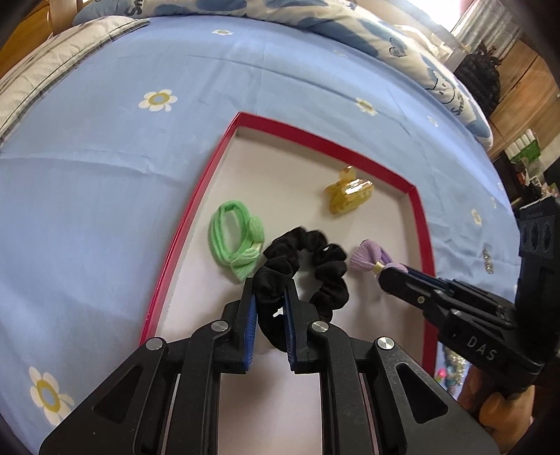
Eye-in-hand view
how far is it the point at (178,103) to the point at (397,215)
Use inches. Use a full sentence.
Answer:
The point at (178,103) and the point at (397,215) are 10.8 inches apart.
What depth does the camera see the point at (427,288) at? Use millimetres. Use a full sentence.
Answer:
The point at (427,288) appears at a camera distance of 111 millimetres.
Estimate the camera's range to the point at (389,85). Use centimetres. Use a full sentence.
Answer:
In this image, the depth of the point at (389,85) is roughly 41.6 centimetres.
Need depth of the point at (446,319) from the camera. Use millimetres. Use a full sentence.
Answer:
The distance from the camera to the point at (446,319) is 85 millimetres.
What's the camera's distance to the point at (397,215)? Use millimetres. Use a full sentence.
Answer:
The distance from the camera to the point at (397,215) is 211 millimetres.
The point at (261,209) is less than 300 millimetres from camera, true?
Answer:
yes
